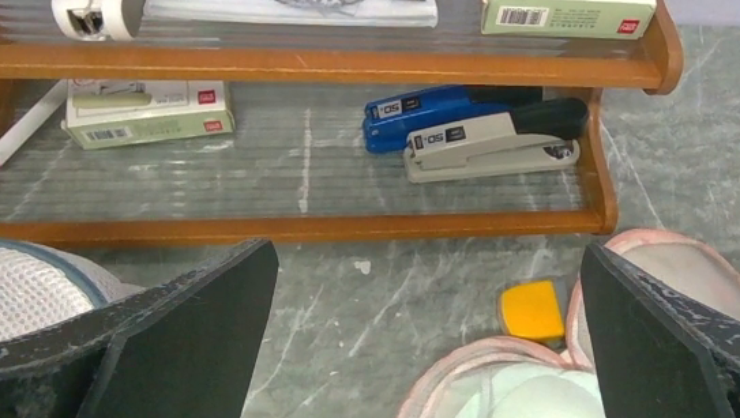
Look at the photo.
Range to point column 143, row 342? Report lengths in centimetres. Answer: 9.4 centimeters
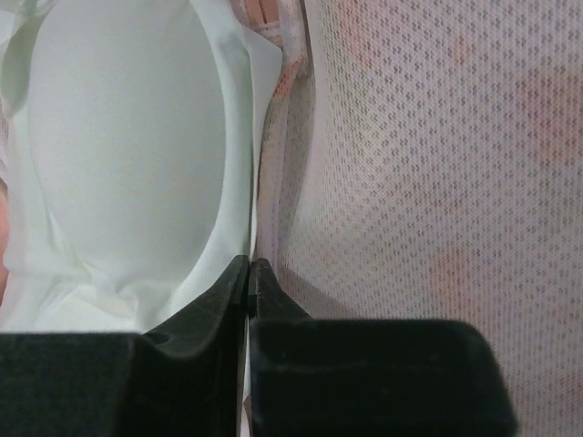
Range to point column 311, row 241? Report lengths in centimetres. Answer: 13.5 centimeters
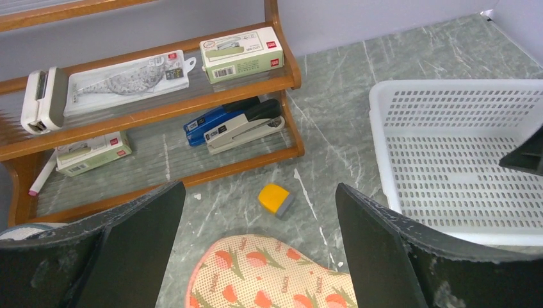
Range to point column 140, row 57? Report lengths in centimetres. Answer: 42.5 centimeters
